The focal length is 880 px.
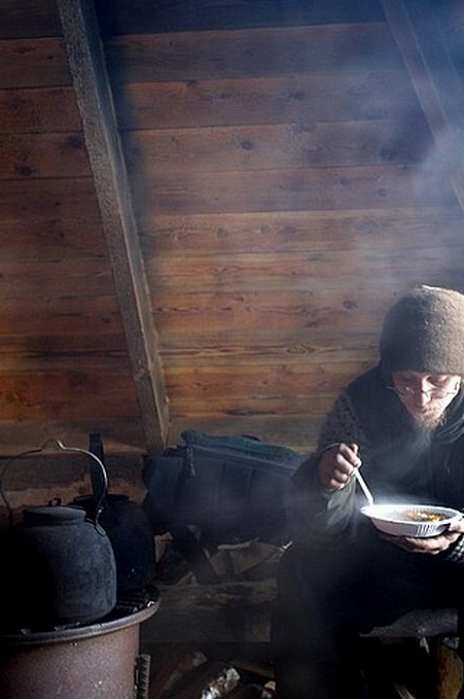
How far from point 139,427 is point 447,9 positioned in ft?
6.40

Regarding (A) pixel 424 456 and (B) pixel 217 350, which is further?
(B) pixel 217 350

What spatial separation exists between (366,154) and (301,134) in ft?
0.72

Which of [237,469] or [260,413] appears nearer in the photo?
[237,469]

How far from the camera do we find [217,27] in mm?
2485

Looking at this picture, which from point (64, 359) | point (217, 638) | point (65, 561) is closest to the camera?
point (65, 561)

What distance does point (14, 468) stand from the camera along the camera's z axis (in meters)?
3.60

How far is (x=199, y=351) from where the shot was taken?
3353 millimetres

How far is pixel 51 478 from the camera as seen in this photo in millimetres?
3598

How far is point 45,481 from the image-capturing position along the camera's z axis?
3.60 meters

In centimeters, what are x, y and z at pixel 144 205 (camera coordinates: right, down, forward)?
(-29, -48, 292)

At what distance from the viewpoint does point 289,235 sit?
298 centimetres

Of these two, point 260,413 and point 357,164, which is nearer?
point 357,164

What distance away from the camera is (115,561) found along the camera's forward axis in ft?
7.41

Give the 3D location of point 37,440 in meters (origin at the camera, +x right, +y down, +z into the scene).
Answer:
(-0.78, 0.36, 3.54)

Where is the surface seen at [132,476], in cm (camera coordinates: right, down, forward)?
(-40, 50, 355)

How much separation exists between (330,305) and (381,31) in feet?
3.38

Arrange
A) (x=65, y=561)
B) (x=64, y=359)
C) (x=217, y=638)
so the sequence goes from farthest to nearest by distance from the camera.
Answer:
1. (x=64, y=359)
2. (x=217, y=638)
3. (x=65, y=561)

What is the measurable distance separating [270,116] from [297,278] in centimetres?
64

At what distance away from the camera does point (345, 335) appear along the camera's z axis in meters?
3.28

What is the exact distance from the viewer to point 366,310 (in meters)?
3.18

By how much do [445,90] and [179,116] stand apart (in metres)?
0.81

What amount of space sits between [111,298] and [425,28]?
4.65ft
